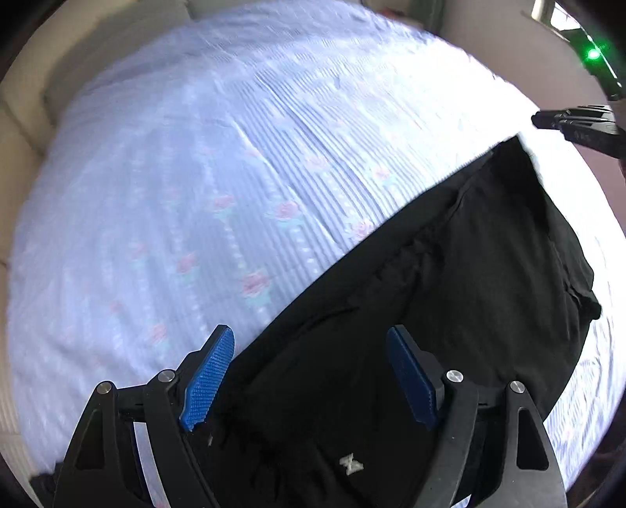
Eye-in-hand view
Measured in 3D, the distance from the spot at pixel (329, 262) to the spot at pixel (386, 316) is 2.3 inches.
In camera coordinates, the spot at pixel (367, 266) has a depth of 6.8 inches.
Between the spot at pixel (329, 262) and the spot at pixel (171, 387), the nearer to the camera turns out to be the spot at pixel (171, 387).
